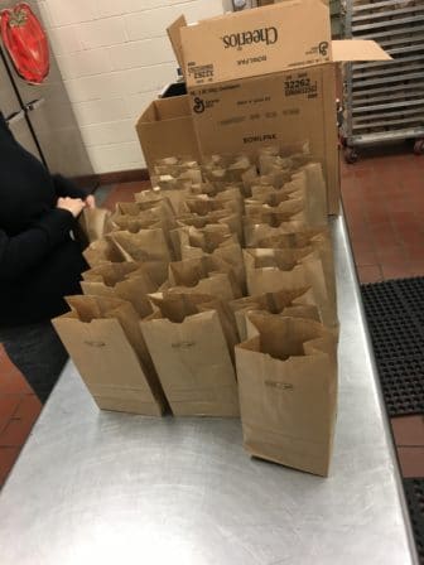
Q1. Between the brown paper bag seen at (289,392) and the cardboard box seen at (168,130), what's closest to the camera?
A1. the brown paper bag

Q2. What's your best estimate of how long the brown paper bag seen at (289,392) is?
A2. 0.28 metres

